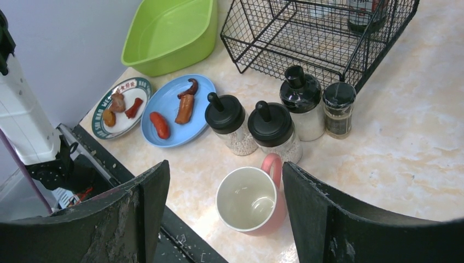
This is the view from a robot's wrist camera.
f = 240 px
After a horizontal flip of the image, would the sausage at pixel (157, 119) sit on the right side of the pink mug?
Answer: yes
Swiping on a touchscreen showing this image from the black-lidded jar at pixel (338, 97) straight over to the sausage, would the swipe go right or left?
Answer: left
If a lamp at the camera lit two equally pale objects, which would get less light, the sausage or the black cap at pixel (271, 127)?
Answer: the sausage
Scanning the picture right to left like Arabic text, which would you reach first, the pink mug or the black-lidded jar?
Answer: the black-lidded jar
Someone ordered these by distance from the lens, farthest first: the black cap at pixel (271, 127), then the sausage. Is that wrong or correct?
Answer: wrong
